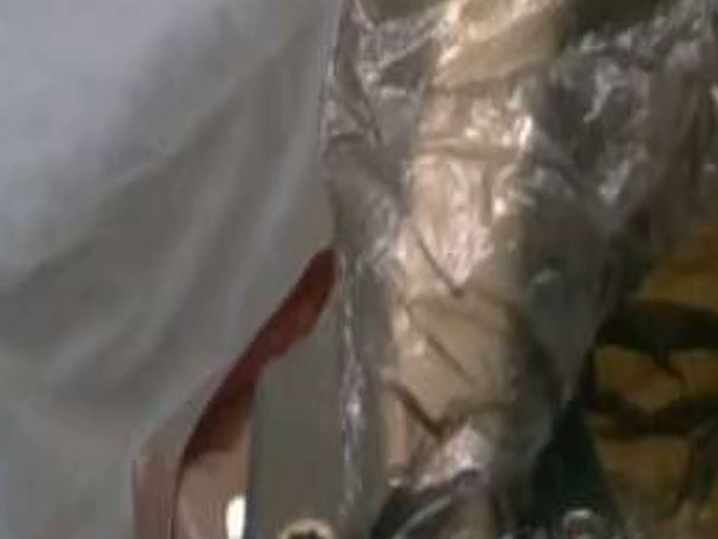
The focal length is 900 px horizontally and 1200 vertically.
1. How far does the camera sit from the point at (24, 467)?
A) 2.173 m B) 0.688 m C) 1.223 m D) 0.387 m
D)
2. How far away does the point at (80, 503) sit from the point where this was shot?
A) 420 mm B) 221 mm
A)
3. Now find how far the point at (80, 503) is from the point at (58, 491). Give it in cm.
1.7 cm.
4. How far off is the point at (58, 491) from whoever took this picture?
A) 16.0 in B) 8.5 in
A)
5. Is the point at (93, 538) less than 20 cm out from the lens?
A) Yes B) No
B)
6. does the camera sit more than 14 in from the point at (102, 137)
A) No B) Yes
B)
